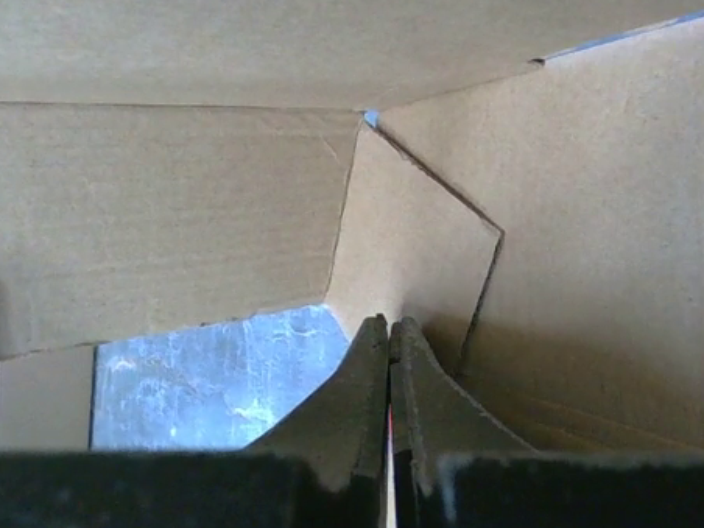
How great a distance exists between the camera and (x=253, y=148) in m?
0.155

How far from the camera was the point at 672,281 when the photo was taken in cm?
9.8

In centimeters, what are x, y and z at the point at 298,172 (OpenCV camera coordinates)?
(-1.3, -2.2, 16.3)

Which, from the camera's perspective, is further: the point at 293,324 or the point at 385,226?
the point at 293,324

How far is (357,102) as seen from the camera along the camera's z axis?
0.148 m

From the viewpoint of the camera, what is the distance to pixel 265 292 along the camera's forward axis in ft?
0.580

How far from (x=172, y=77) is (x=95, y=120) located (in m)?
0.029

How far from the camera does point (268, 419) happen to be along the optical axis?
9.05 inches

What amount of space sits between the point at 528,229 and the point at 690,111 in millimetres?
37

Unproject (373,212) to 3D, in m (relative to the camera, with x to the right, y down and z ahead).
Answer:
(0.005, -0.013, 0.164)

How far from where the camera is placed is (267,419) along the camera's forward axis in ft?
0.760

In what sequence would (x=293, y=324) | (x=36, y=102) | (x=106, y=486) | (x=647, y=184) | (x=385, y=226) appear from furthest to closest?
1. (x=293, y=324)
2. (x=385, y=226)
3. (x=36, y=102)
4. (x=647, y=184)
5. (x=106, y=486)

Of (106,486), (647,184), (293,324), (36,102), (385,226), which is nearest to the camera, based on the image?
(106,486)

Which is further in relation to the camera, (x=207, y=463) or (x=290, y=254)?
(x=290, y=254)

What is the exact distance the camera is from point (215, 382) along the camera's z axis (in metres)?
0.275

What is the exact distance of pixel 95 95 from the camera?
125mm

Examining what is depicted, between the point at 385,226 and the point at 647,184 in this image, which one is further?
the point at 385,226

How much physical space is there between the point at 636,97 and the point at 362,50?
43 mm

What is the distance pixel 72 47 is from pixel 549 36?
0.222 ft

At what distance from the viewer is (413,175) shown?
150mm

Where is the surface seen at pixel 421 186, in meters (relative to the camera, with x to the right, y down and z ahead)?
(0.016, -0.017, 0.149)

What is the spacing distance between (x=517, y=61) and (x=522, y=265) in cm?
3.7

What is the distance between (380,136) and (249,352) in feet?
0.377
